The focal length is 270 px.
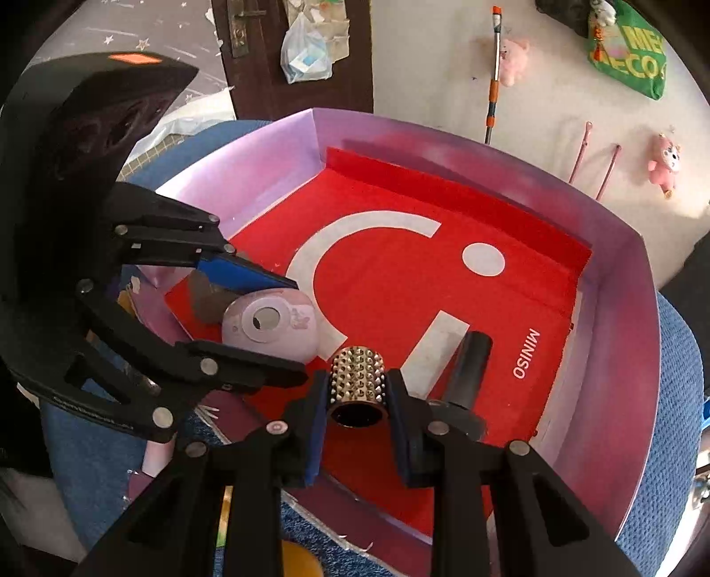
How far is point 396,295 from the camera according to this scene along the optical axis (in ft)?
0.56

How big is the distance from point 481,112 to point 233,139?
1082mm

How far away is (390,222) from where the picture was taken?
0.678ft

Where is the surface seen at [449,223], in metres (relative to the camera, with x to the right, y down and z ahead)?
(0.075, -0.069, 0.201)

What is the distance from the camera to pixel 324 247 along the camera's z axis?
0.20 m

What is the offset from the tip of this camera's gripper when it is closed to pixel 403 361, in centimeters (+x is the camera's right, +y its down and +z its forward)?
(2.5, -0.8, 1.6)

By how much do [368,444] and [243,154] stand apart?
0.24m

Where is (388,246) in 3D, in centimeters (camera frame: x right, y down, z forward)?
(2.4, -4.5, 19.3)

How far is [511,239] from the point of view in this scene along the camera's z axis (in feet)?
0.60

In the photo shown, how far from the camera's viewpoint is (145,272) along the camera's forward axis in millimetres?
173

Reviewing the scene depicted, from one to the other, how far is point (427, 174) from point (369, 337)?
0.14 meters

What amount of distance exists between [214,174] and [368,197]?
136 mm

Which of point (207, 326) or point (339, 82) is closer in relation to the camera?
point (207, 326)

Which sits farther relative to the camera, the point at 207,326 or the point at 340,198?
the point at 340,198

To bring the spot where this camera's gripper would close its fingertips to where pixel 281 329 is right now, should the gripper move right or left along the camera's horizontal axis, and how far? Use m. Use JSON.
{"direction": "left", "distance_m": 0.037}

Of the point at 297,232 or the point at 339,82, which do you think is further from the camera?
the point at 339,82

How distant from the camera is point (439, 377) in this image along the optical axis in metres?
0.14

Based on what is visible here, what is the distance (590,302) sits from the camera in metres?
0.15

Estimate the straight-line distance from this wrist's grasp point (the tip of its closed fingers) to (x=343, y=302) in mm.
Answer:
58

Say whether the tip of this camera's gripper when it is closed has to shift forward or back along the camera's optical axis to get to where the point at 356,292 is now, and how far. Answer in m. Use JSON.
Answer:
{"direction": "forward", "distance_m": 0.044}

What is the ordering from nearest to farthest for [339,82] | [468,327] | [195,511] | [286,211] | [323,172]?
[195,511]
[468,327]
[286,211]
[323,172]
[339,82]

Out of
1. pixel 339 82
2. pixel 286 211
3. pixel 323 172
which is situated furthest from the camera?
pixel 339 82

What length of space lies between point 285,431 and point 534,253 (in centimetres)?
20.4

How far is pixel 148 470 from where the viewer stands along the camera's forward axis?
0.321ft

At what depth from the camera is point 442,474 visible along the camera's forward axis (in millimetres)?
60

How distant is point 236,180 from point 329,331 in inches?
6.47

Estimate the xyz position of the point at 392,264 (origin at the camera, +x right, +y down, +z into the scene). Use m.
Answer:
(0.025, -0.030, 0.183)
